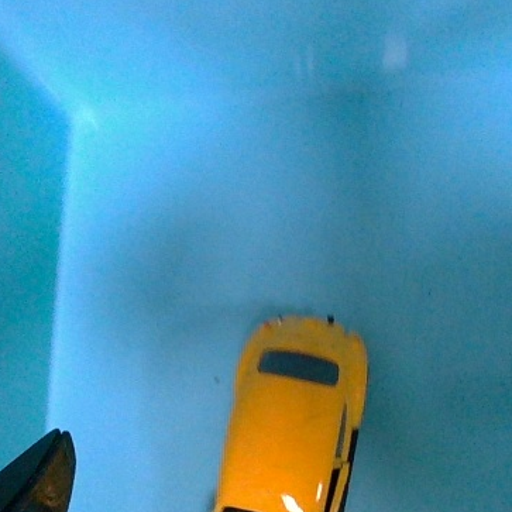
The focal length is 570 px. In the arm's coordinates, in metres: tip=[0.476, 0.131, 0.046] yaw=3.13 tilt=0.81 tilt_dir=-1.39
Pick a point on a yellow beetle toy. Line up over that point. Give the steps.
Yellow beetle toy: pixel (285, 470)
Spot straight below the gripper: (312, 450)
Gap right in the picture: about -0.008 m
Gap up in the picture: about -0.006 m
Picture right, in the arm's axes = (cos(yaw), sin(yaw)) = (cos(3.13), sin(3.13)) = (-1.000, 0.012)
Picture up, in the arm's axes = (-sin(yaw), cos(yaw)) = (-0.012, -1.000)
Move = gap right * picture right + gap up * picture up = -0.008 * (-1.000, 0.012) + (-0.006) * (-0.012, -1.000) = (0.008, 0.006) m
Target = tip + move = (0.476, 0.131) + (0.008, 0.006) = (0.484, 0.137) m
Length of the move = sqrt(0.008^2 + 0.006^2) = 0.010 m
Lined up before the move (within 0.02 m)? 0.010 < 0.02, so yes
